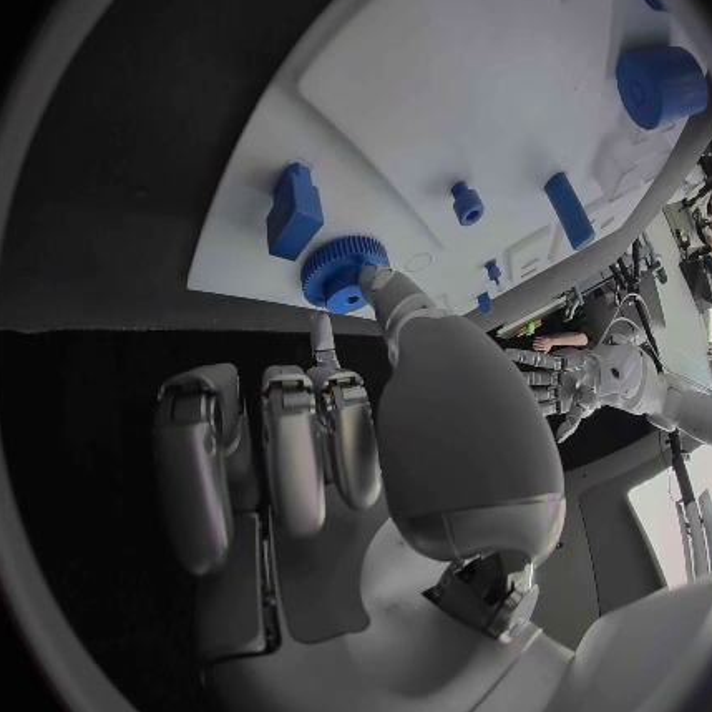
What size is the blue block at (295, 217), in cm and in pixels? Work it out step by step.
Actual size ≈ 3.1 cm
Opposite edges: (286, 257), (308, 167)
Size in pixels = √((308 − 286)² + (257 − 167)²) = 93 px
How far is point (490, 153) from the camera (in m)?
0.08
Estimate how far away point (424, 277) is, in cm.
20.4
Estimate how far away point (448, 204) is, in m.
0.10
